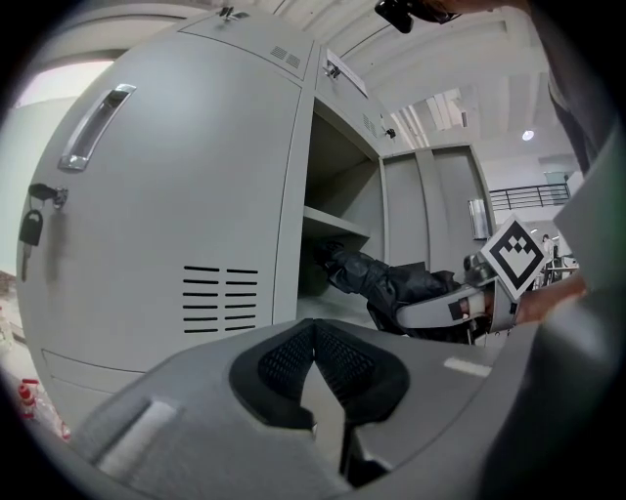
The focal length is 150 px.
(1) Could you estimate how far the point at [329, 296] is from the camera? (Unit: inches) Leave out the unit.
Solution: 19.0
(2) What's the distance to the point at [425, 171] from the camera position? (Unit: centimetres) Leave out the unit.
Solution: 28.8
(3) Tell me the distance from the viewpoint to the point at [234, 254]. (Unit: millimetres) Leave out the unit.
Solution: 127
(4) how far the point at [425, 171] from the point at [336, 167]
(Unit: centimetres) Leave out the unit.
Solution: 27.2
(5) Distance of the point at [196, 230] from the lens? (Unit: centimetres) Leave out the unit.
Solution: 10.6
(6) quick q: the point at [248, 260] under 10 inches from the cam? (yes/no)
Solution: yes
